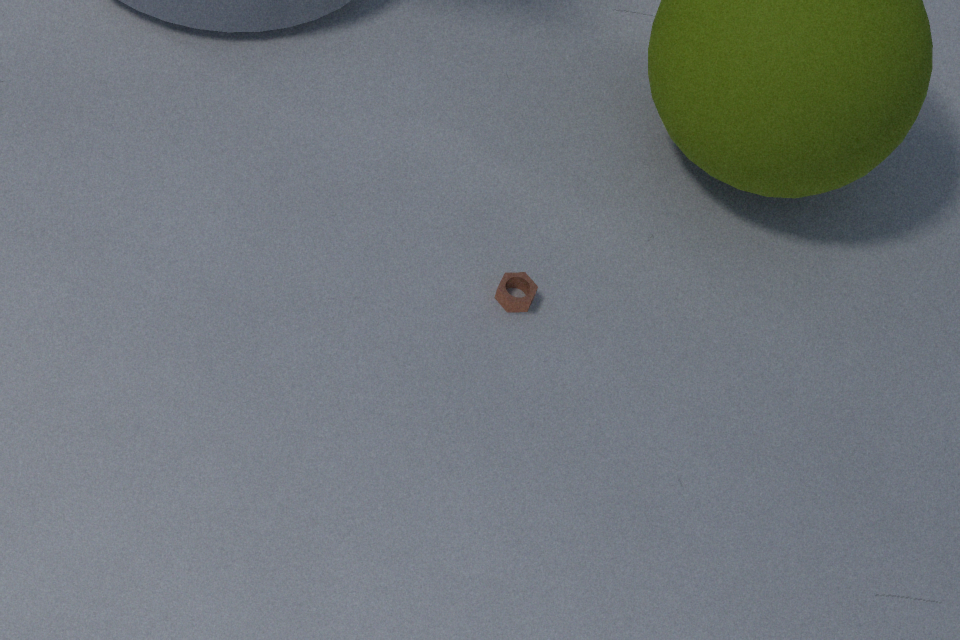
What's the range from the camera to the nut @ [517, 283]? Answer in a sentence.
The depth at the nut @ [517, 283] is 40.1cm.
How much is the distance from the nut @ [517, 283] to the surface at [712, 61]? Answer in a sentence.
The segment joining the nut @ [517, 283] and the surface at [712, 61] has a length of 7.7cm.
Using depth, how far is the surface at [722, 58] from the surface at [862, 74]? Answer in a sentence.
Taking depth into account, the surface at [722, 58] and the surface at [862, 74] are 3.6cm apart.
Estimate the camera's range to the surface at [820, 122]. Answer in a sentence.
In this image, the depth of the surface at [820, 122] is roughly 38.6cm.
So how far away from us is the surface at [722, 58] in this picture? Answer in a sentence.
In camera coordinates, the surface at [722, 58] has a depth of 38.7cm.
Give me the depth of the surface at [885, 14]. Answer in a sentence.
Along the camera's viewing axis, the surface at [885, 14] is 38.6cm out.
